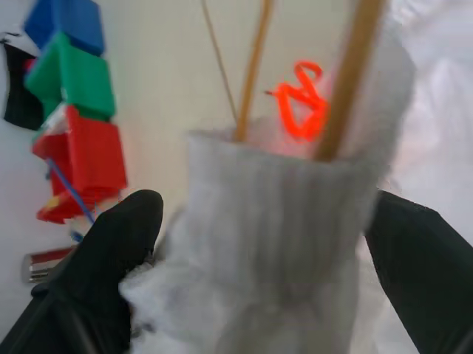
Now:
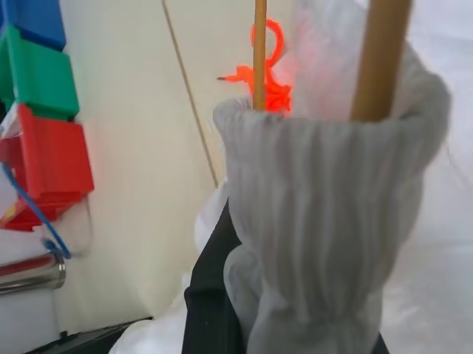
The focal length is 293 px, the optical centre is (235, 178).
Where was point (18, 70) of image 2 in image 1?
[67, 74]
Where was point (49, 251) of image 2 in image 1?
[75, 243]
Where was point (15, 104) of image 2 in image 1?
[64, 105]
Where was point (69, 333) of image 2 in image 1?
hidden
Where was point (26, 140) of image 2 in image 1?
[73, 138]
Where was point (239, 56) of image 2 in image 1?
[283, 75]
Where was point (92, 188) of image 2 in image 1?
[125, 185]
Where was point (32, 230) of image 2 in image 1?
[63, 222]
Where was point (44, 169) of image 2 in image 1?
[87, 165]
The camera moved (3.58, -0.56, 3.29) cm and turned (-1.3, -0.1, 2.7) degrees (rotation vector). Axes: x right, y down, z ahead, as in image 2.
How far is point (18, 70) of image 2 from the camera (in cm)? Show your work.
Match in image 1: (67, 74)
Lens distortion: small
With the camera's turn undone = (67, 74) rotated by (1.3, 0.1, -2.7) degrees = (61, 75)
Parallax in x = 61 − 18 = 43 px
Pixels from centre = 61 − 235 = -174 px
Depth = (focal length × move right − pixels from centre × move ahead) / parallax = (293 × 3.58 − (-174) × 3.29) / 43 = (1048.94 − (-572.46)) / 43 = 1621.4 / 43 = 37.7 cm
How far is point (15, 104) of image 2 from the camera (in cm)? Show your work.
Match in image 1: (64, 105)
Lens distortion: small
With the camera's turn undone = (64, 105) rotated by (1.3, 0.1, -2.7) degrees = (60, 106)
Parallax in x = 60 − 15 = 45 px
Pixels from centre = 60 − 235 = -175 px
Depth = (focal length × move right − pixels from centre × move ahead) / parallax = (293 × 3.58 − (-175) × 3.29) / 45 = (1048.94 − (-575.75)) / 45 = 1624.69 / 45 = 36.1 cm
